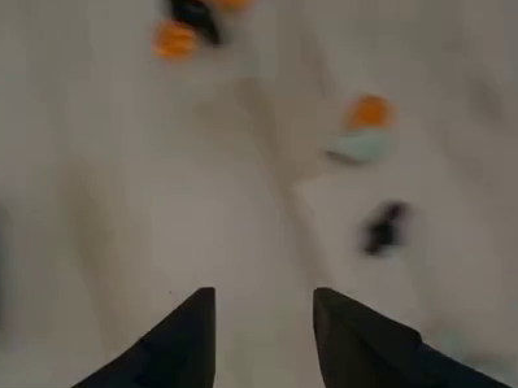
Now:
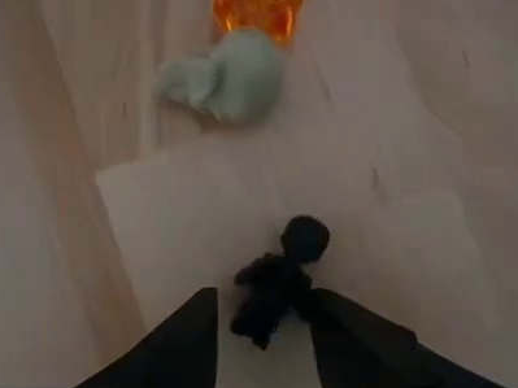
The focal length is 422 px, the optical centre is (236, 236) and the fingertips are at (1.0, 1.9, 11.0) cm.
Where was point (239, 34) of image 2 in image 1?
[365, 126]
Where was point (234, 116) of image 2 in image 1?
[361, 160]
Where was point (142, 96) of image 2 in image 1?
[317, 151]
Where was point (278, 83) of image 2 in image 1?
[381, 146]
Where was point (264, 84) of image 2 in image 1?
[377, 147]
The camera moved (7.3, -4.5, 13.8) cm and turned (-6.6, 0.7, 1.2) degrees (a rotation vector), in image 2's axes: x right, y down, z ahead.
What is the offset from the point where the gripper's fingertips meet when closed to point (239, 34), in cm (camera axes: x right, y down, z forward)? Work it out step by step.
Same point in image 1: (365, 126)
Lens distortion: small
With the camera's turn undone = (365, 126) rotated by (6.6, -0.7, -1.2) degrees = (361, 70)
Disparity in x = 361 - 239 = 122 px
Pixels from centre = 361 - 236 = 125 px
Depth = (focal length · move right - pixels from centre · move ahead) / disparity = (422 · 7.3 - 125 · 13.8) / 122 = (3080.6 - 1725) / 122 = 1355.6 / 122 = 11.1 cm
Right of the camera = (x - centre x) · depth / focal length = (239 - 236) · 11.1 / 422 = 0.1 cm
Down from the camera = (y - centre y) · depth / focal length = (34 - 236) · 11.1 / 422 = -5.3 cm
Offset = (right, down, depth) - fingertips = (0.1, -5.3, 11.1) - (1.0, 1.9, 11.0) = (-0.9, -7.2, 0.1) cm
If I closed now, would that point be between the fingertips? no
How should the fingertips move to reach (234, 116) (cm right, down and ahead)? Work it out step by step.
Same point in image 1: (361, 160)
Lens distortion: small
With the camera's turn undone = (361, 160) rotated by (6.6, -0.7, -1.2) degrees = (357, 106)
Disparity in x = 357 - 234 = 123 px
Pixels from centre = 357 - 236 = 121 px
Depth = (focal length · move right - pixels from centre · move ahead) / disparity = (422 · 7.3 - 121 · 13.8) / 123 = (3080.6 - 1669.8) / 123 = 1410.8 / 123 = 11.5 cm
Right of the camera = (x - centre x) · depth / focal length = (234 - 236) · 11.5 / 422 = -0.1 cm
Down from the camera = (y - centre y) · depth / focal length = (116 - 236) · 11.5 / 422 = -3.3 cm
Offset = (right, down, depth) - fingertips = (-0.1, -3.3, 11.5) - (1.0, 1.9, 11.0) = (-1.1, -5.2, 0.5) cm
If I closed now, would that point be between the fingertips? no
